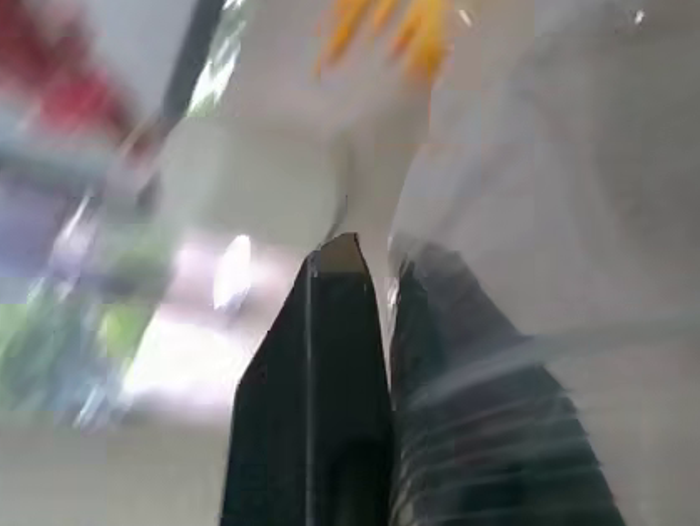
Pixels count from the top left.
| distance to the point at x=650, y=414 minus distance to the point at x=256, y=453 (cm) | 7 |
| the point at x=679, y=259 depth estimate (cm) | 14 |
| the point at x=356, y=374 distance from viewpoint (cm) | 7 |
| farther object (the point at x=697, y=181 | the point at x=423, y=283) | point at x=697, y=181 |
| d(the point at x=356, y=374, the point at x=697, y=181) (cm) | 10 |
| the point at x=423, y=283 to the point at x=278, y=403 straight line (cm) | 2 |
| the point at x=679, y=259 to the point at x=650, y=414 straight line (cm) | 3 |
